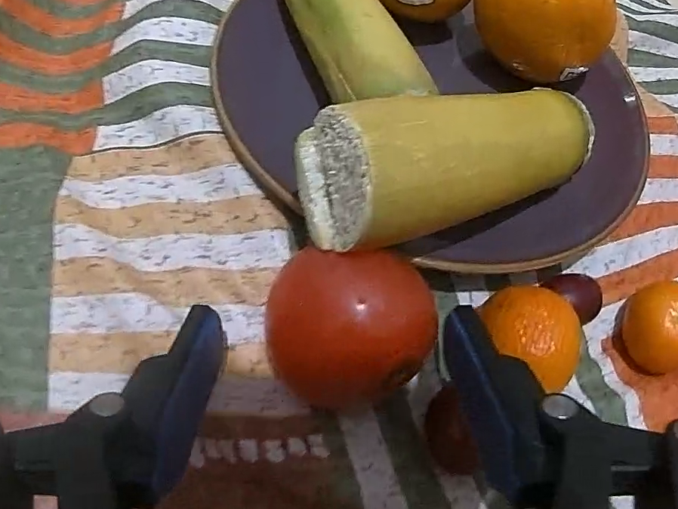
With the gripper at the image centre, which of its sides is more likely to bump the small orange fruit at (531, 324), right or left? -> Right
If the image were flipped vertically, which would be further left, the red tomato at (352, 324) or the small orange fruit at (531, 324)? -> The red tomato
